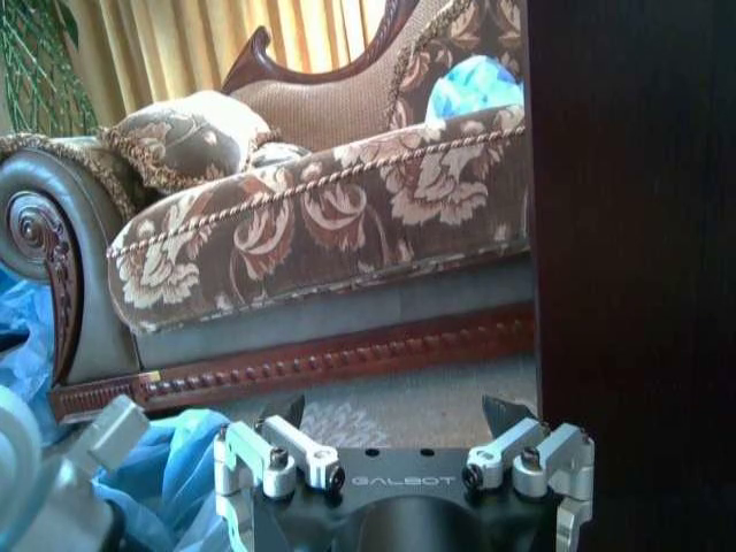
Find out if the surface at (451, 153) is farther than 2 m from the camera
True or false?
false

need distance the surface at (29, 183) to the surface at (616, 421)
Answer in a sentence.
The distance of the surface at (29, 183) from the surface at (616, 421) is about 1.208 m.

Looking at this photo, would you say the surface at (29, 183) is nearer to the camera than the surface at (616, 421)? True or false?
false

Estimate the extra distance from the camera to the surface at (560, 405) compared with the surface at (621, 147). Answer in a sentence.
Depth-wise, the surface at (560, 405) exceeds the surface at (621, 147) by 0.077 m.

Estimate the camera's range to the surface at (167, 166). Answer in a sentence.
From where the picture was taken, the surface at (167, 166) is about 0.905 m away.

